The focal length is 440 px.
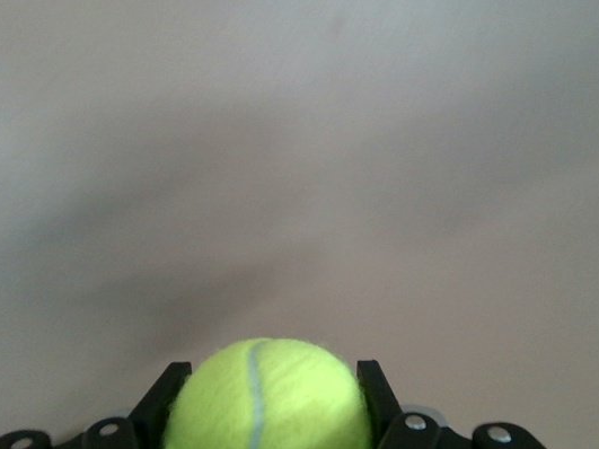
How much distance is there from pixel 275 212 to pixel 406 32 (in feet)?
0.478

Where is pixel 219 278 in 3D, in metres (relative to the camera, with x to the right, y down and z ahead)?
(-0.057, 0.038, 0.313)

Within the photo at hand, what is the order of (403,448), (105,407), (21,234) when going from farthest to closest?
(105,407)
(21,234)
(403,448)

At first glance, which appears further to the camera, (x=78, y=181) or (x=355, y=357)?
(x=355, y=357)

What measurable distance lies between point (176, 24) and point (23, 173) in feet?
0.445

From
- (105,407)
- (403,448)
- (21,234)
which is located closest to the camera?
(403,448)

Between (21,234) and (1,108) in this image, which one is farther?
(21,234)

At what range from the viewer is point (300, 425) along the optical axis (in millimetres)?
100

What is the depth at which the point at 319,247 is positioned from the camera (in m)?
0.315

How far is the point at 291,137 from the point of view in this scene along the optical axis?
28.9 centimetres

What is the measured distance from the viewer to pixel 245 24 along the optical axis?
0.265 m

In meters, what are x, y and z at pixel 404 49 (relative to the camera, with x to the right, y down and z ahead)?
(0.068, -0.114, 0.279)

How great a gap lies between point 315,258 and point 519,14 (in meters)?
0.213

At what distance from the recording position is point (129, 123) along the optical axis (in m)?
0.275

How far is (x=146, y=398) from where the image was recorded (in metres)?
0.129

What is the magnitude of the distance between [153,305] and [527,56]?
12.23 inches

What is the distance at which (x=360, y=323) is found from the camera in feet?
1.108

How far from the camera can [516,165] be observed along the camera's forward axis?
313 mm

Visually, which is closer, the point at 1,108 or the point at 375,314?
the point at 1,108

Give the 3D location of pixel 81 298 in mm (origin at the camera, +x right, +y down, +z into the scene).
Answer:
(-153, 52, 306)

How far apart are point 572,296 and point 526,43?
0.204 meters

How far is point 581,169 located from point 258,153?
0.783ft

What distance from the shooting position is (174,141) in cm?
28.1
